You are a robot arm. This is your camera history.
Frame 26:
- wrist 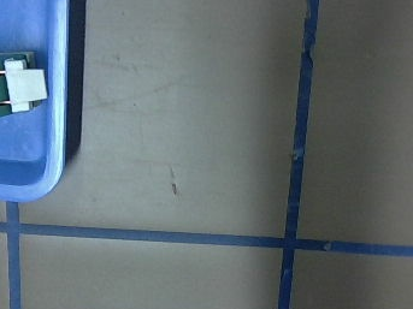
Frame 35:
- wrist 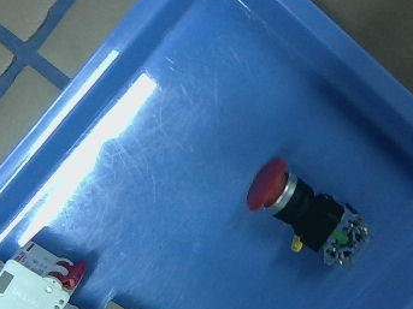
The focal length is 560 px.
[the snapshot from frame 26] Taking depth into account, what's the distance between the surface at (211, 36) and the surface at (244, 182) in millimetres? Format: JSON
{"estimate_mm": 126}
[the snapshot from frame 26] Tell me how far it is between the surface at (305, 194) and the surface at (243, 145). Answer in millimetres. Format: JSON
{"estimate_mm": 69}
